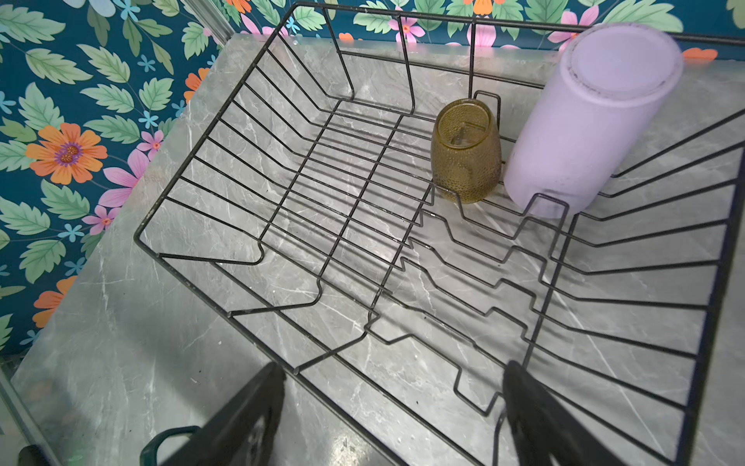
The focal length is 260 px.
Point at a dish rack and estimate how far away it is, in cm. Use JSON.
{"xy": [368, 188], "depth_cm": 35.6}
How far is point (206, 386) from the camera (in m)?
0.33
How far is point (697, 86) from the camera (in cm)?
28.7
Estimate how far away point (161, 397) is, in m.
0.34
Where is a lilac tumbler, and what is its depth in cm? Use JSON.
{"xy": [619, 70], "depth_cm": 15.0}
